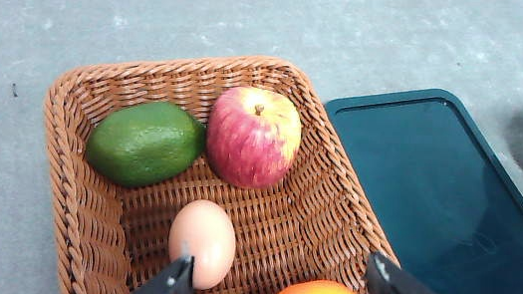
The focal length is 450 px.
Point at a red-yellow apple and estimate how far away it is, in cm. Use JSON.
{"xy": [254, 130], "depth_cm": 31.3}
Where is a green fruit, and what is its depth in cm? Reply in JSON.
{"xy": [145, 144], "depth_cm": 31.1}
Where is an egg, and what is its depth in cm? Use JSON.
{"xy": [203, 234], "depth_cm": 29.0}
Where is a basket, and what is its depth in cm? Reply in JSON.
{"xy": [307, 228], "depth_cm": 34.9}
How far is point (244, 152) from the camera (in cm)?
31.7
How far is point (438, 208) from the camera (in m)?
0.405
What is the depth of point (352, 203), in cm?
31.8
